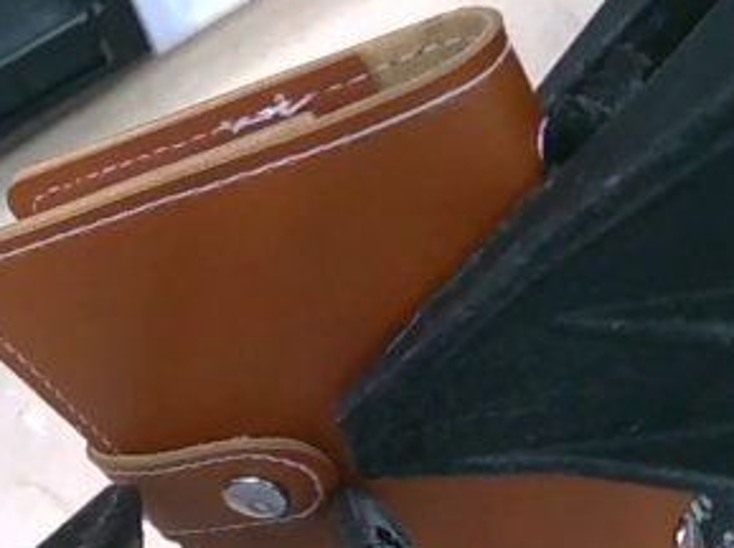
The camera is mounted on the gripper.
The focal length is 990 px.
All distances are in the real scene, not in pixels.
pixel (54, 237) → pixel (120, 310) length: 0.012 meters
pixel (519, 120) distance from viewpoint: 0.105 meters
d(pixel (316, 199), pixel (199, 480)): 0.050 meters
pixel (120, 310) distance from lens: 0.119 meters
